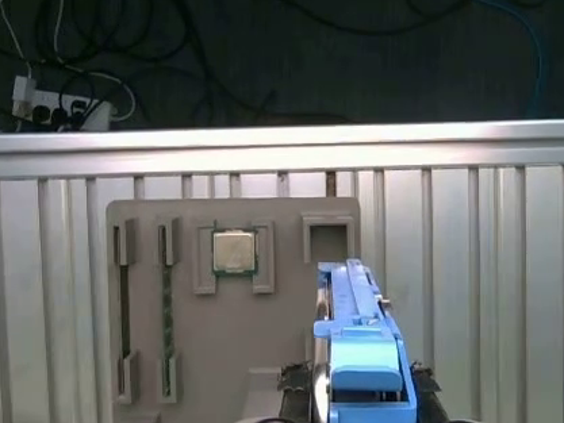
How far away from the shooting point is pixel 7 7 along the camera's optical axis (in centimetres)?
126.9

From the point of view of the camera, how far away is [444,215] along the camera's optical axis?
43.9cm

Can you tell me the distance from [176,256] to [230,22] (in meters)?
0.937

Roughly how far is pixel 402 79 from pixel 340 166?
87.7 centimetres

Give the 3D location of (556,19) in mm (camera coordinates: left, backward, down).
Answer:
(-652, -1212, -456)

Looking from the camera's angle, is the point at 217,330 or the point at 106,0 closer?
the point at 217,330

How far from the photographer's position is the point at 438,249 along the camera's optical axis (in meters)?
0.441

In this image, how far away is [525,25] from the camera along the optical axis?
121.6 centimetres

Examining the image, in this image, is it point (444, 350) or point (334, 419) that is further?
point (444, 350)

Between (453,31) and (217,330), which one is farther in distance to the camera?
(453,31)

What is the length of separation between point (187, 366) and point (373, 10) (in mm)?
1023

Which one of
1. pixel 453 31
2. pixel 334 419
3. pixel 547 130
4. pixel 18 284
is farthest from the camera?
pixel 453 31

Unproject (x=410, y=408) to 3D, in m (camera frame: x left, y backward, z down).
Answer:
(-0.030, -0.122, 0.045)

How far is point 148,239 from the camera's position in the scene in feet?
1.425

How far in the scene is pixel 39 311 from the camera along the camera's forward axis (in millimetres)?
458

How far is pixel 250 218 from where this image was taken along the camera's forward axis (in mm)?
433

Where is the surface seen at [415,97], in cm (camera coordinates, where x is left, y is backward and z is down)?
(-31.7, -124.1, -26.9)

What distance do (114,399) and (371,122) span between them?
957 millimetres

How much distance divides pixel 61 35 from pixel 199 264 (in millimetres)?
1049

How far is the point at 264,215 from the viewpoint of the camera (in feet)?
1.425

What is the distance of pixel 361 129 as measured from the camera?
1.429ft

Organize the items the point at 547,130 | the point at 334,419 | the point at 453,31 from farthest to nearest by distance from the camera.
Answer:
1. the point at 453,31
2. the point at 547,130
3. the point at 334,419

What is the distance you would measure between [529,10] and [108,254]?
3.887ft
